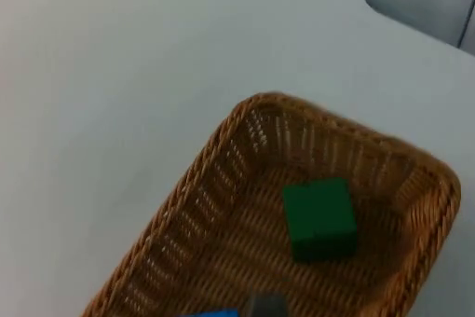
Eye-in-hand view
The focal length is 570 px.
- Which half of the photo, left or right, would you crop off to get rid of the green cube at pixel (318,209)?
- Right.
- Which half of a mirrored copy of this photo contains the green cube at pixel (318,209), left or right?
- Left.
